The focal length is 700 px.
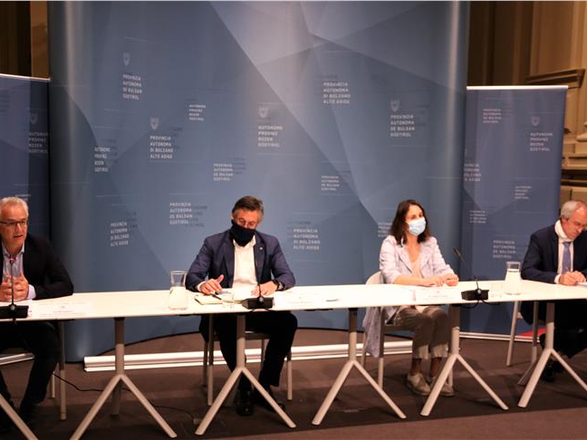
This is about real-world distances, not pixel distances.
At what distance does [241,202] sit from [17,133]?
1.77 metres

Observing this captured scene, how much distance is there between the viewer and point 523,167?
542 centimetres

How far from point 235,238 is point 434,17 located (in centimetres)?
253

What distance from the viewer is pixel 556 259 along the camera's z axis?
4.46 metres

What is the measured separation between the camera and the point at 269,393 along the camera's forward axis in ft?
12.9

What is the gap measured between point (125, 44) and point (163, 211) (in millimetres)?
1235

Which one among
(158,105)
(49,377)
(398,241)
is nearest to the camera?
(49,377)

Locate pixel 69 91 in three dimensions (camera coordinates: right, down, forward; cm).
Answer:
(-148, -84, 456)

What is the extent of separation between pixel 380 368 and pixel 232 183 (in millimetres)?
2002

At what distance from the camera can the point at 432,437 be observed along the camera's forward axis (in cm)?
352

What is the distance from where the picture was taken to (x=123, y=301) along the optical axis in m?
3.49

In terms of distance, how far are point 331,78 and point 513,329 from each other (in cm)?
229

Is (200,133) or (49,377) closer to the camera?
(49,377)

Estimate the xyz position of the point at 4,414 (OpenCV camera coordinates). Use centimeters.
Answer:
(-146, 98, 350)

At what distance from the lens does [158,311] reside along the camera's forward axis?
3.25 m

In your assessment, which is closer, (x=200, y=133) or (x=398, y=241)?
(x=398, y=241)

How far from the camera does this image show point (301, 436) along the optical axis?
3.50 metres

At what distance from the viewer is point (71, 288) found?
11.9 feet

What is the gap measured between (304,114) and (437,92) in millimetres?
1025

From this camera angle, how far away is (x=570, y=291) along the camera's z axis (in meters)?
3.97

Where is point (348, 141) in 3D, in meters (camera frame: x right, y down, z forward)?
(0.43, -0.62, 5.48)

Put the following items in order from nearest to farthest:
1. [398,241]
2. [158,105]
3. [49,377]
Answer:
[49,377] < [398,241] < [158,105]
